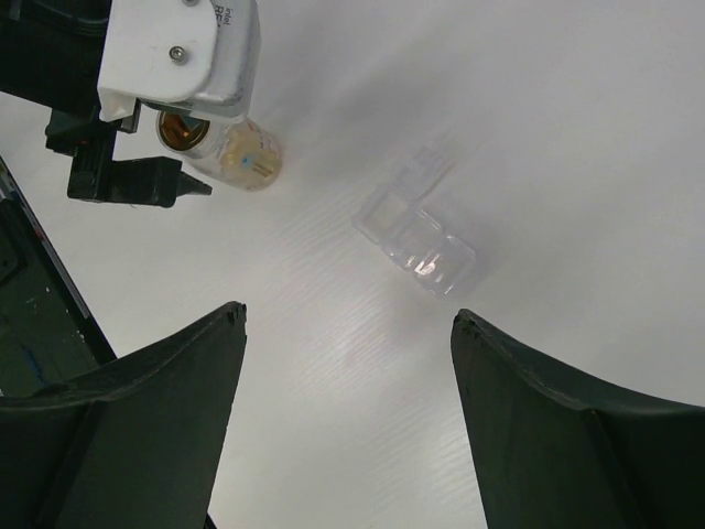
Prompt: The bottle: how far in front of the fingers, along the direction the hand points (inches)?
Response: 6.2 inches.

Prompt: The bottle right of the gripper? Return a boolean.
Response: False

